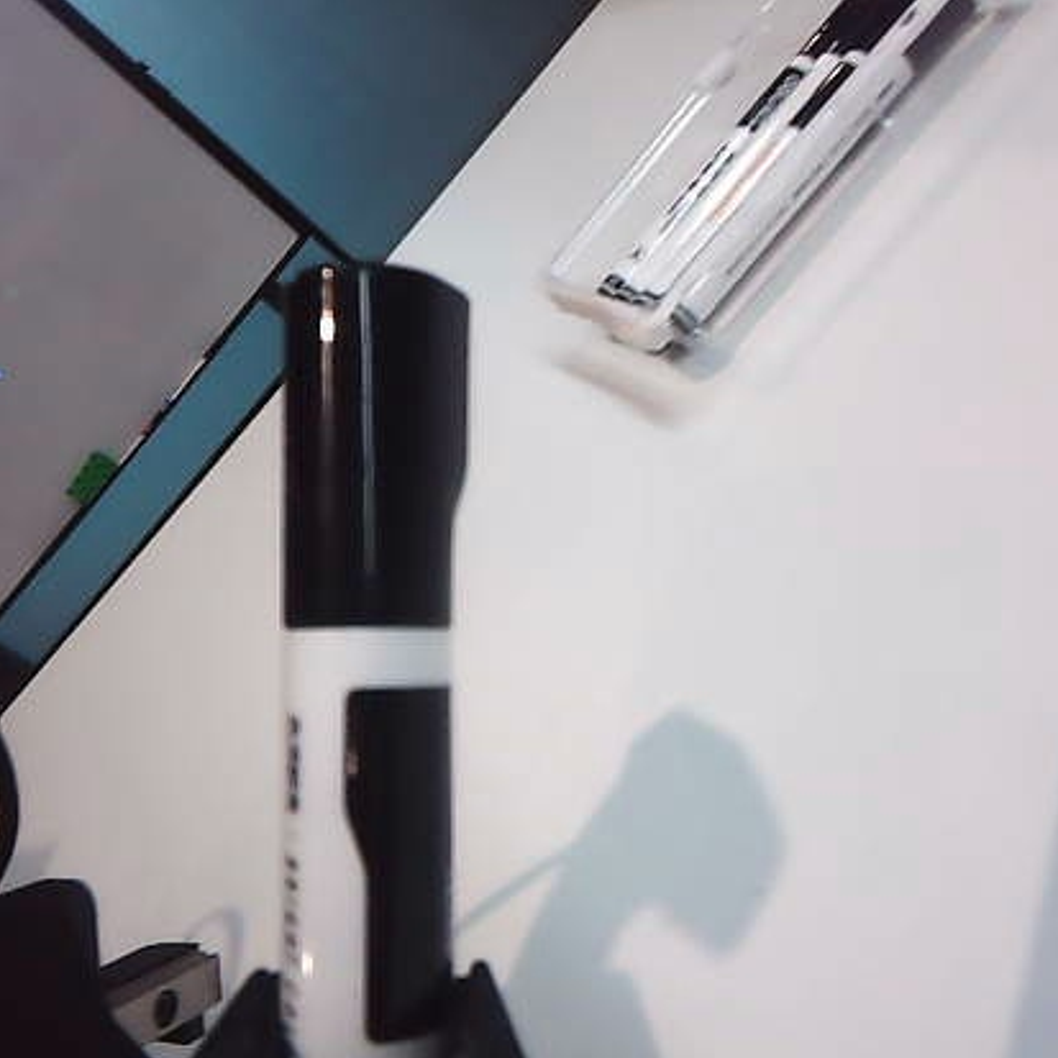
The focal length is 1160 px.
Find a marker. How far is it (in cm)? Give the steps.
Position in the image: (375, 331)
Opposite edges: (289, 723), (448, 726)
Apparent size = √((448 - 289)² + (726 - 723)²) = 159 px
Physical size ≈ 1.4 cm
Depth = focal length × physical size / apparent size = 1160 × 1.4 / 159 = 10.2 cm
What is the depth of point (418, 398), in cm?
9.8
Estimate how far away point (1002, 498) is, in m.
0.253
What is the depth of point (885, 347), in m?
0.316
